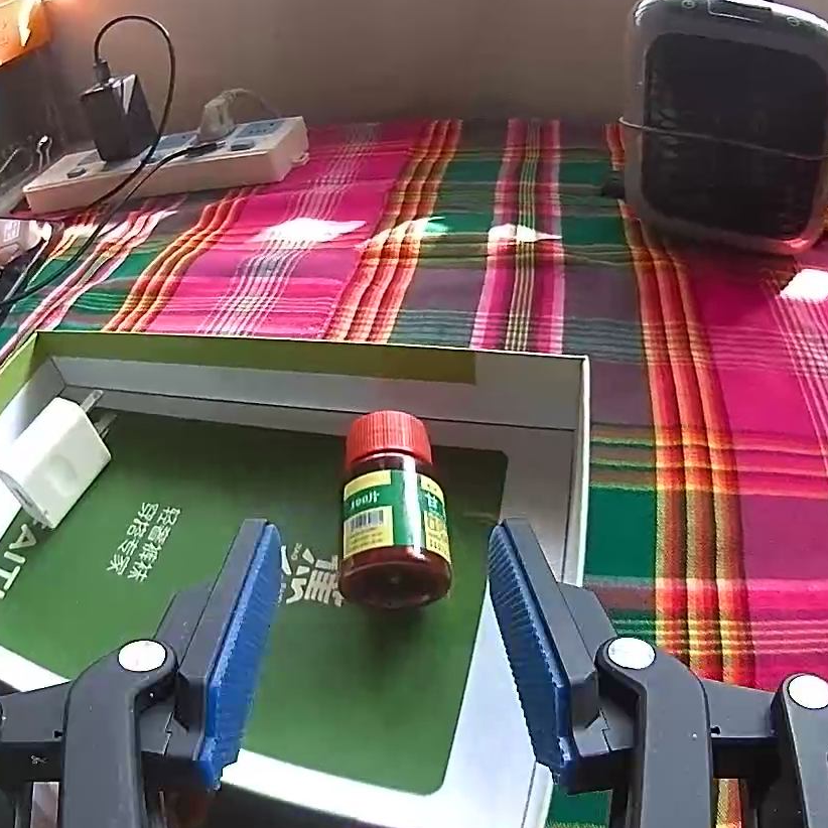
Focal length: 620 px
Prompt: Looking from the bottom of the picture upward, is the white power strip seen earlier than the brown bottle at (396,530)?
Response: no

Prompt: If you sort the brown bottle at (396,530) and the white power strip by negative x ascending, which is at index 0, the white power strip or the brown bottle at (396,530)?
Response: the brown bottle

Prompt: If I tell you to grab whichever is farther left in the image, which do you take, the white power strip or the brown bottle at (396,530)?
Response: the white power strip

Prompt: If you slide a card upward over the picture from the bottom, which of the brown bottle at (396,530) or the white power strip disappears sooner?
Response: the brown bottle

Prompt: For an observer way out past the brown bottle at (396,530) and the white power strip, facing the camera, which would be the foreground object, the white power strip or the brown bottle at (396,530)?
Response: the white power strip

